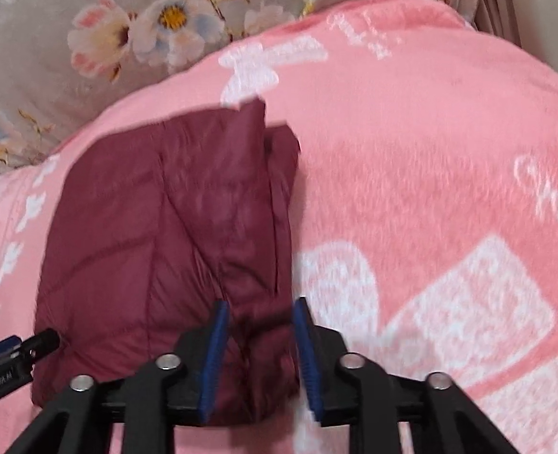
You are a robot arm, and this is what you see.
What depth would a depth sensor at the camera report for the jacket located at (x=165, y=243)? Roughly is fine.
About 7 inches
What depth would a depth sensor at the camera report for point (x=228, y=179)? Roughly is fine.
About 7 inches
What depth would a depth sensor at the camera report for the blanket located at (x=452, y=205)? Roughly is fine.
About 8 inches
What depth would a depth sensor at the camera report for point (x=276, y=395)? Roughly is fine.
About 6 inches
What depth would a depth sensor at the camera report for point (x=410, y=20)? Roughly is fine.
About 20 inches
